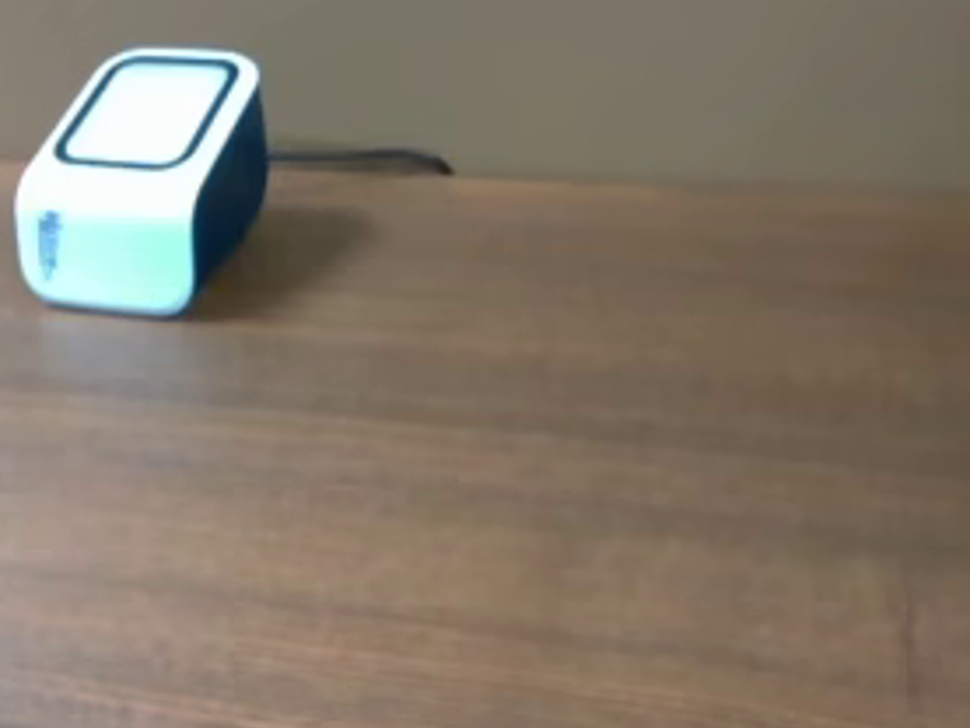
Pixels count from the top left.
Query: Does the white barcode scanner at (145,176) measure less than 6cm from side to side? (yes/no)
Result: No
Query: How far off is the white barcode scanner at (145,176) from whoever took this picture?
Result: 50.1cm
